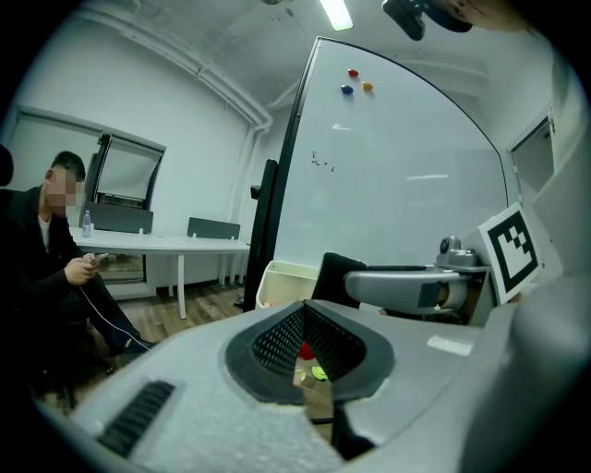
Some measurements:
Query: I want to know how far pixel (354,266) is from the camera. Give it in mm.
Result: 145mm.
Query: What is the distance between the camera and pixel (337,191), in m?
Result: 0.232m.
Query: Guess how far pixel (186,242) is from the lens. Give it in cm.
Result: 123.1cm.
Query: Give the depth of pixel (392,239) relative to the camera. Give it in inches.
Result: 9.3in.
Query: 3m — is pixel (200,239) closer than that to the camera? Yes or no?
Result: Yes.
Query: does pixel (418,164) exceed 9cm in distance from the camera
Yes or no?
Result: Yes.
